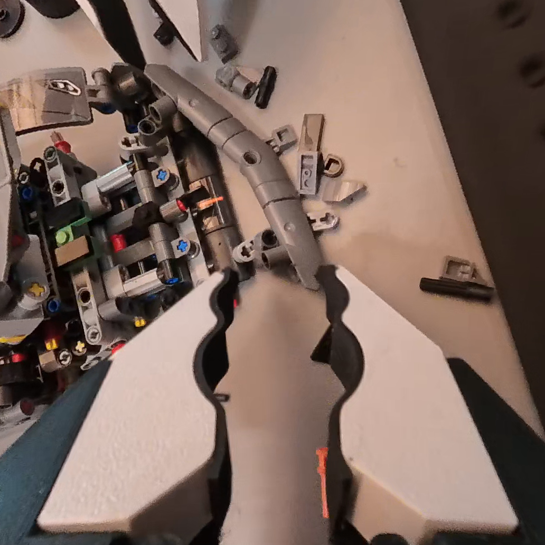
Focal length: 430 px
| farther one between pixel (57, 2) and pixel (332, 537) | pixel (57, 2) |
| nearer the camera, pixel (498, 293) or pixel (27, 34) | pixel (498, 293) |
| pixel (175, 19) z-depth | 16.5 cm |
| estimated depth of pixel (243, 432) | 16.5 cm |
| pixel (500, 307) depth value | 14.5 cm |
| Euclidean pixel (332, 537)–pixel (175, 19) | 19.6 cm |
